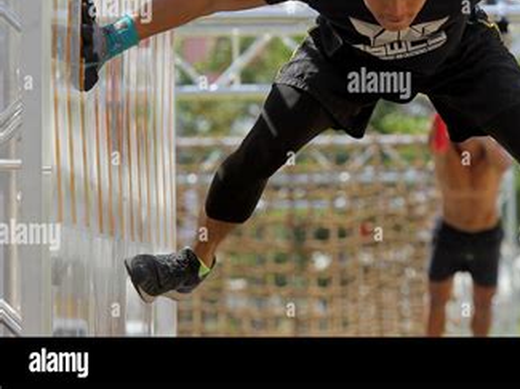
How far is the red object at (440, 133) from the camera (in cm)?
1247.0
